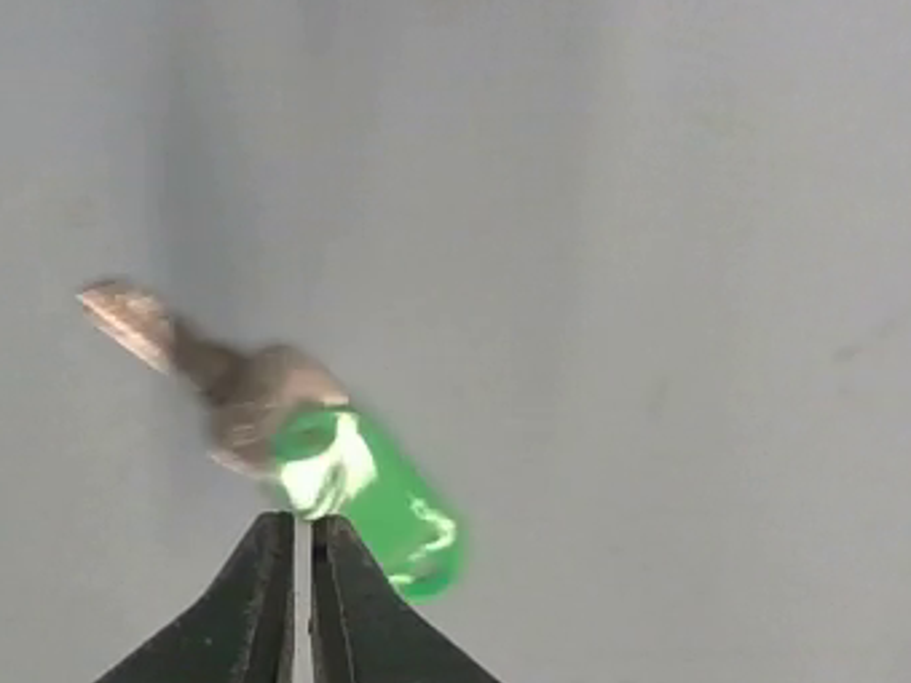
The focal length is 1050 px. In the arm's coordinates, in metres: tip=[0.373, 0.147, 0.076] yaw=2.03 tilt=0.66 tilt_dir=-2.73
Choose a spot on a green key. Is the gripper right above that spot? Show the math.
Green key: pixel (288, 427)
Going straight down, the gripper lands at: (294, 433)
Offset right in the image ≈ -0.002 m
Offset up in the image ≈ 0.001 m
Image right, in the arm's axes = (cos(yaw), sin(yaw)) = (cos(2.03), sin(2.03)) = (-0.443, 0.896)
Image up, in the arm's axes = (-sin(yaw), cos(yaw)) = (-0.896, -0.443)
Move = offset right × image right + offset up × image up = -0.002 × (-0.443, 0.896) + 0.001 × (-0.896, -0.443) = (0.000, -0.002) m
New position = tip + move = (0.373, 0.147) + (0.000, -0.002) = (0.373, 0.145) m
Length of the move = √(0.000² + (-0.002)²) = 0.002 m
Lined up (within 0.02 m)? 0.002 < 0.02, so yes
